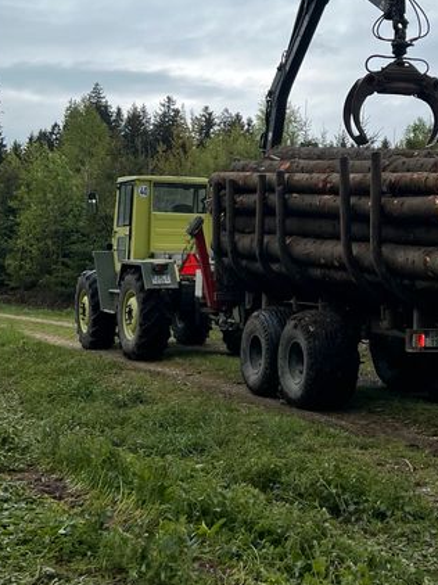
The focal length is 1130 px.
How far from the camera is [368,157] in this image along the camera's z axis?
1155 centimetres

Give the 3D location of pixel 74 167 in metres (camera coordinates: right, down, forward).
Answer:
(-6.83, -5.96, 53.83)

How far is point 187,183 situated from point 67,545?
1194cm

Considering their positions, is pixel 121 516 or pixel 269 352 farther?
pixel 269 352

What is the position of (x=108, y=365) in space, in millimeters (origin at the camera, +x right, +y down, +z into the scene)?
(-1543, 1018, 16136)

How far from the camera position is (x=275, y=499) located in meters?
7.90

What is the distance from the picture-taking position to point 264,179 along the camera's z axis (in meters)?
13.3

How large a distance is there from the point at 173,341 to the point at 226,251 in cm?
666

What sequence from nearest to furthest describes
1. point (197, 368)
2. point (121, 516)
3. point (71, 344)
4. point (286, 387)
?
point (121, 516) → point (286, 387) → point (197, 368) → point (71, 344)

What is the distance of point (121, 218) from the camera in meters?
18.9

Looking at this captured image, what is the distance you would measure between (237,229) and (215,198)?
610 millimetres

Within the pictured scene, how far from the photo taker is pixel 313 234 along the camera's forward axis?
12.3m

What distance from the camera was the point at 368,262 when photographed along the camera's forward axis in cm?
1112

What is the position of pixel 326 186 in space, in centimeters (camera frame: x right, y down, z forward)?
(115, -113, 1195)

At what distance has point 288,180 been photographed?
1277 centimetres

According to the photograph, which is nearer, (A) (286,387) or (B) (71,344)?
(A) (286,387)

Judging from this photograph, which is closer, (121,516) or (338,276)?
(121,516)

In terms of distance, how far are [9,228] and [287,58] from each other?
31297mm

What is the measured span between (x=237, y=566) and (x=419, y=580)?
1007 mm

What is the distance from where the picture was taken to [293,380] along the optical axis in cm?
1289

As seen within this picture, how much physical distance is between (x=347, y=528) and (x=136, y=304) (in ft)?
35.4

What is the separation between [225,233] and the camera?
1449cm

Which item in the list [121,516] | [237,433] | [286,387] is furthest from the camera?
[286,387]
